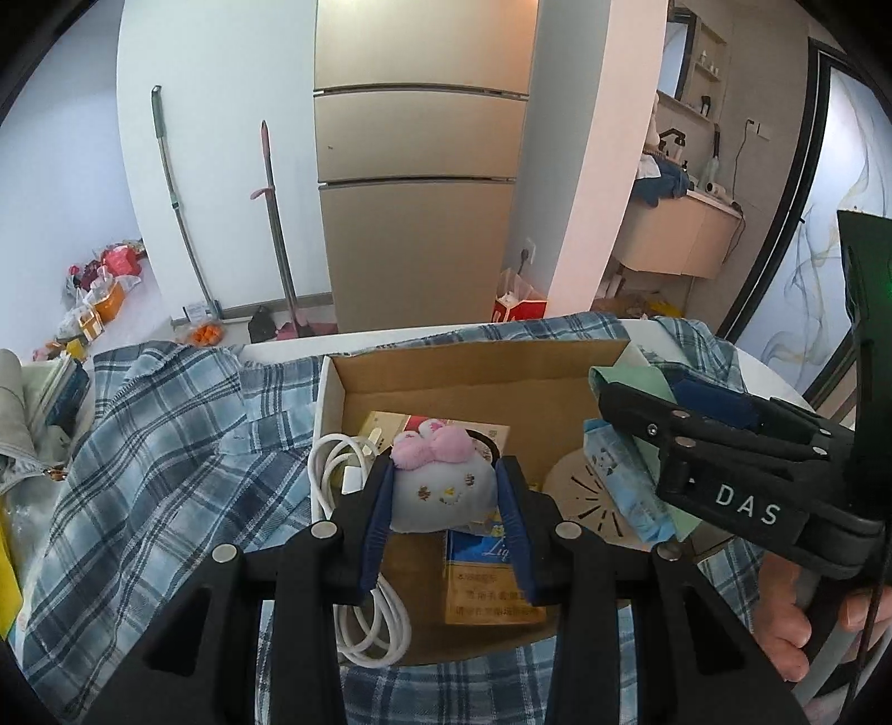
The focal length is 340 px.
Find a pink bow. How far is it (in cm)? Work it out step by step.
Position in the image: (447, 444)
Opposite edges: (392, 448), (470, 437)
Span in the image = sqrt((470 - 392)^2 + (448 - 437)^2) = 79 px
Actual span: about 2.8 cm
Distance from the camera = focal length * actual span / span in the image = 340 * 2.8 / 79 = 12.1 cm
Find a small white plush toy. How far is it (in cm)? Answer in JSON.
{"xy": [444, 484], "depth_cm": 11.1}
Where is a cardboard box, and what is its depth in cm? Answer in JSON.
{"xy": [531, 386], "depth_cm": 26.6}
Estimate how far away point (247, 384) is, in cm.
24.2
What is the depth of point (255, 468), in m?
0.198
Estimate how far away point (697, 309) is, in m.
1.652
